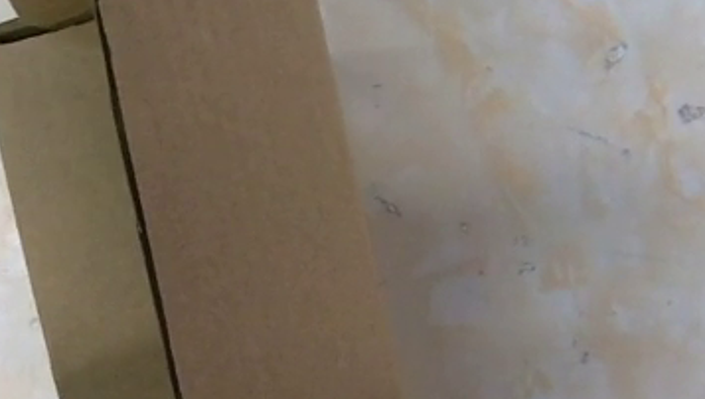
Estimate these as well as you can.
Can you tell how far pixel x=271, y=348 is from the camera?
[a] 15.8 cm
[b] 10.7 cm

[b] 10.7 cm

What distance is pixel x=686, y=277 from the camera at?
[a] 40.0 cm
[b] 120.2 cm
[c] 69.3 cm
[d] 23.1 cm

[d] 23.1 cm

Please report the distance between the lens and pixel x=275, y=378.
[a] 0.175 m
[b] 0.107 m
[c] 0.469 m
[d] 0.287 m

[b] 0.107 m

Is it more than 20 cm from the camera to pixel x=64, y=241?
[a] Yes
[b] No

[b] No

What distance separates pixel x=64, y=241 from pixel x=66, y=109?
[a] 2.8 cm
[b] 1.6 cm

[b] 1.6 cm

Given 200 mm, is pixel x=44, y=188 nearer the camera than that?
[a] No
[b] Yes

[b] Yes

